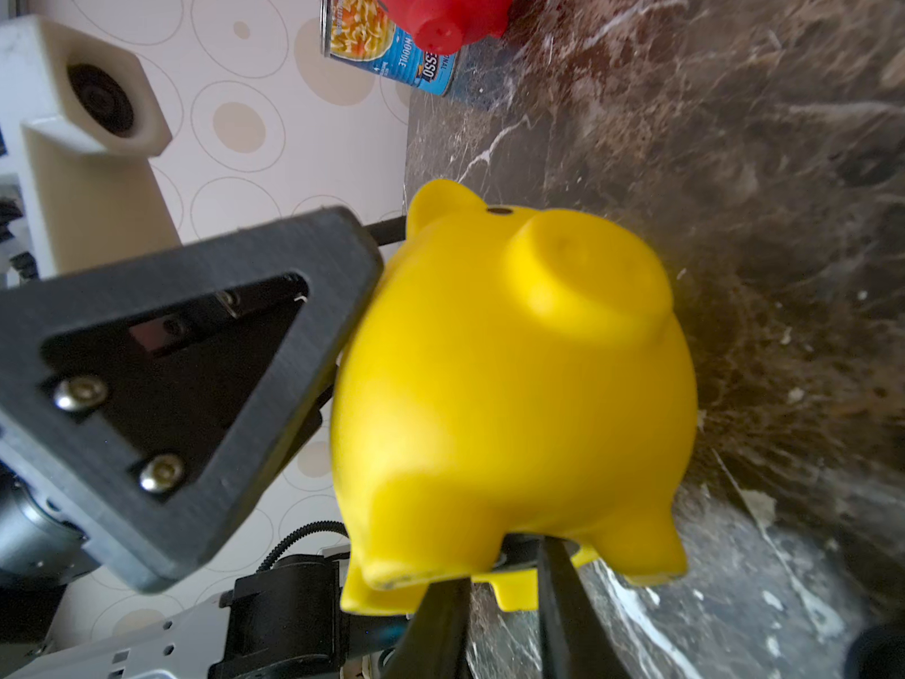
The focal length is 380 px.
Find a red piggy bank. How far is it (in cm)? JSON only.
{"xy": [444, 24], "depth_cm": 20.7}
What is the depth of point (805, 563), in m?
0.091
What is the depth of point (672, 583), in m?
0.123
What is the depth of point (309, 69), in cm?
53.1
